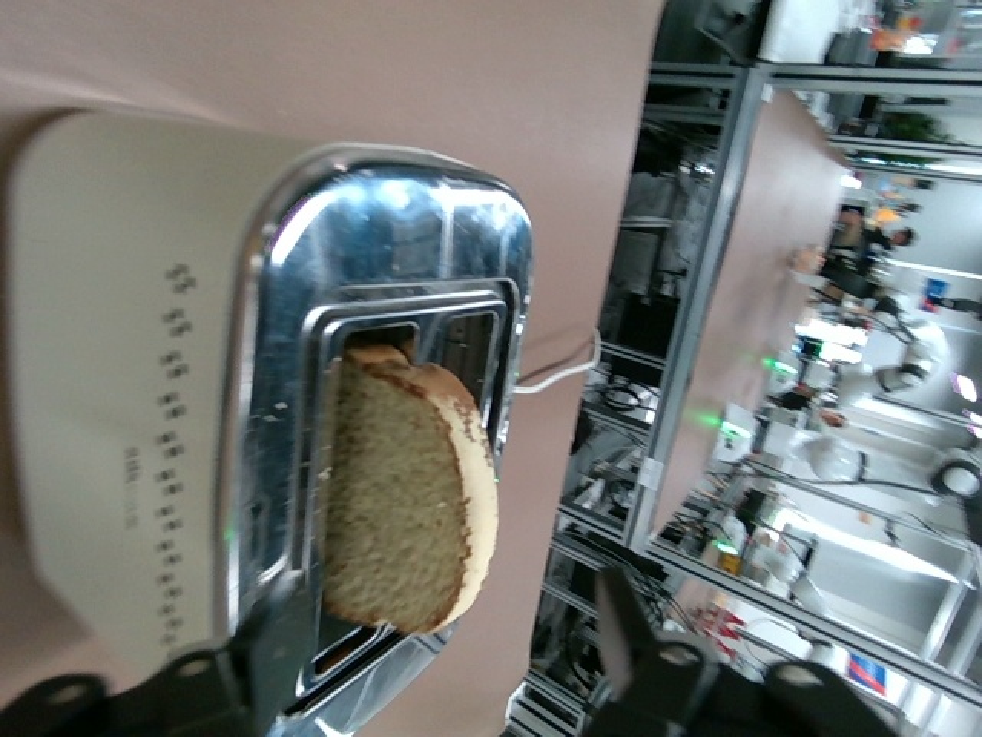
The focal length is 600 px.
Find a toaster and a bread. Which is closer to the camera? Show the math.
Toaster: at (200, 267), depth ≈ 16.4 cm
Bread: at (410, 528), depth ≈ 20.1 cm
Comparison: 16.4 < 20.1
Closer: toaster
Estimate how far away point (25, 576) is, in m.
0.30
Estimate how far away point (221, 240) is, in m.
0.16
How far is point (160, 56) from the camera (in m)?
0.28
